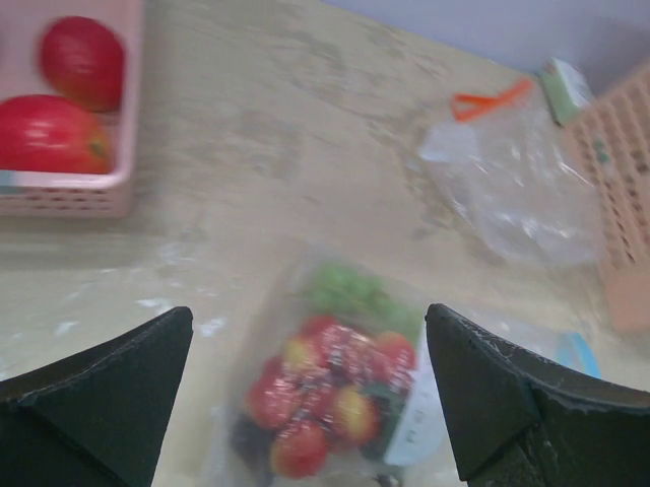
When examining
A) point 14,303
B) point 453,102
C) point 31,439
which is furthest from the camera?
point 453,102

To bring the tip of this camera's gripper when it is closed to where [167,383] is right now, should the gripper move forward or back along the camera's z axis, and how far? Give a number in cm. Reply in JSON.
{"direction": "back", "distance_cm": 2.4}

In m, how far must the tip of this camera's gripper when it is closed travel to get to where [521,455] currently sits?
0.086

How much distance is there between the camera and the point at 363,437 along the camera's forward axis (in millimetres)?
248

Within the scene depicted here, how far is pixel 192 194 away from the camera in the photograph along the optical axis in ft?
1.221

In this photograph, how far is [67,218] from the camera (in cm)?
32.8

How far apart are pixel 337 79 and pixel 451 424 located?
0.455 m

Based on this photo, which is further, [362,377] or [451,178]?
[451,178]

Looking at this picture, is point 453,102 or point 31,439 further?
point 453,102

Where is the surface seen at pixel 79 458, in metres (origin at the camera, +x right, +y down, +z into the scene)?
(-0.052, 0.043, 0.080)

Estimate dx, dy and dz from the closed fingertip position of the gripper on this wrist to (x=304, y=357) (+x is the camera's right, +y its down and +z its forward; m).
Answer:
(-0.010, 0.052, 0.126)

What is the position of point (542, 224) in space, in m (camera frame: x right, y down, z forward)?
(0.225, -0.024, 0.416)

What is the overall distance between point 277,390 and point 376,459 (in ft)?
0.252

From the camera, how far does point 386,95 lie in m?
0.509

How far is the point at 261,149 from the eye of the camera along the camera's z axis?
415 mm

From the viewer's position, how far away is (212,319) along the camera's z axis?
1.105ft

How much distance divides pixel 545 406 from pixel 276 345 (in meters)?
0.295

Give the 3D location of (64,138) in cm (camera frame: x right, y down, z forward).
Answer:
(-19.0, -7.8, 27.9)

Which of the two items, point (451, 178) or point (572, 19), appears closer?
point (451, 178)

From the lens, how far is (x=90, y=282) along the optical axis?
31.6 cm

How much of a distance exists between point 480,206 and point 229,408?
0.327 meters

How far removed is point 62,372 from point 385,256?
35.4 cm

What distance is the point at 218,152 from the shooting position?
397mm

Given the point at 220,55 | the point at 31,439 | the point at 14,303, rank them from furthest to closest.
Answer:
the point at 220,55 > the point at 14,303 > the point at 31,439

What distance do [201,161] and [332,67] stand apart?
221mm

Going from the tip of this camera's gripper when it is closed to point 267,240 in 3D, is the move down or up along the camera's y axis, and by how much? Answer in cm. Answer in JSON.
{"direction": "up", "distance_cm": 3.1}

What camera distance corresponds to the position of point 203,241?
35.9 cm
